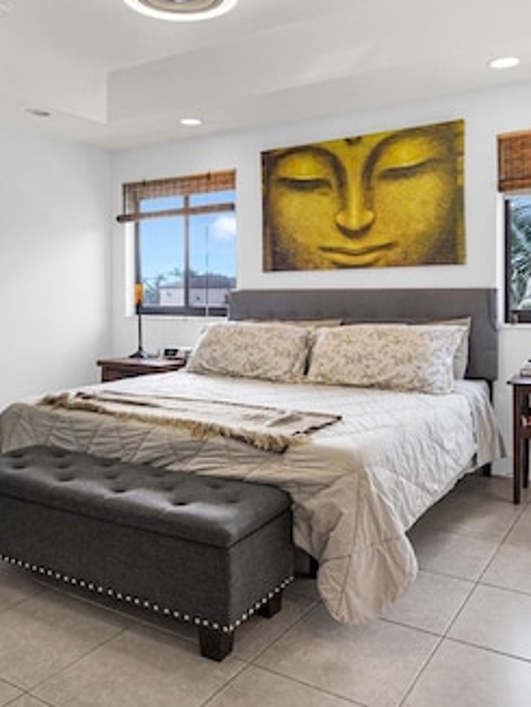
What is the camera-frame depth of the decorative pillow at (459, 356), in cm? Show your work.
Edges: (439, 320), (463, 379)
Physical span parallel to the image plane ≈ 37.1 cm
Apparent span = √((463 - 439)² + (379 - 320)²) = 64 px
Focal length ≈ 660 px
Depth = focal length · physical span / apparent span = 660 · 37.1 / 64 = 382.6 cm
